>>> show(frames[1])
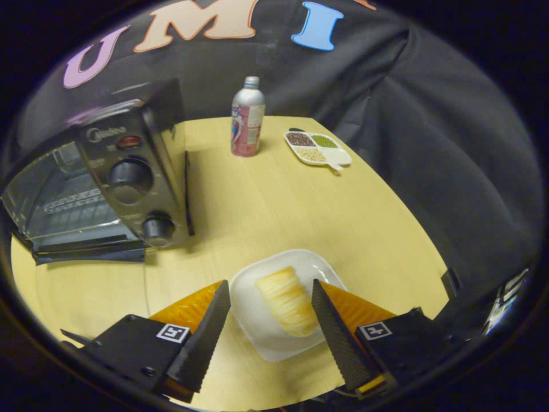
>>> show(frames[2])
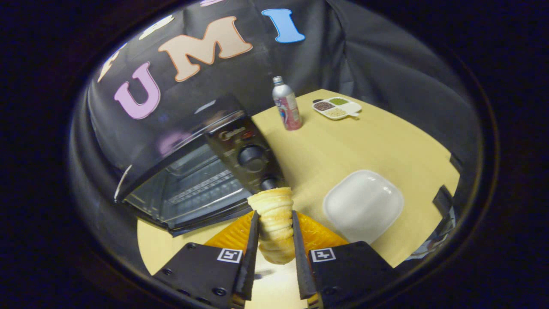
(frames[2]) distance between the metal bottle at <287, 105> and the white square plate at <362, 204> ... 35.1 cm
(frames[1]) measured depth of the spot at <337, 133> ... 79.5 cm
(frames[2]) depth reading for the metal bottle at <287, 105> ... 38.6 cm
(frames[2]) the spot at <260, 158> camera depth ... 16.6 cm
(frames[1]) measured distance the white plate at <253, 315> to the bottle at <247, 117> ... 37.2 cm
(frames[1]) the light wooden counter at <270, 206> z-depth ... 30.6 cm
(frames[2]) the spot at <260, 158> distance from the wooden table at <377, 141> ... 31.6 cm
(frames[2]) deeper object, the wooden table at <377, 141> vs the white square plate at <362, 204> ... the wooden table
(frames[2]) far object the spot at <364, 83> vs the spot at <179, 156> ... the spot at <364, 83>
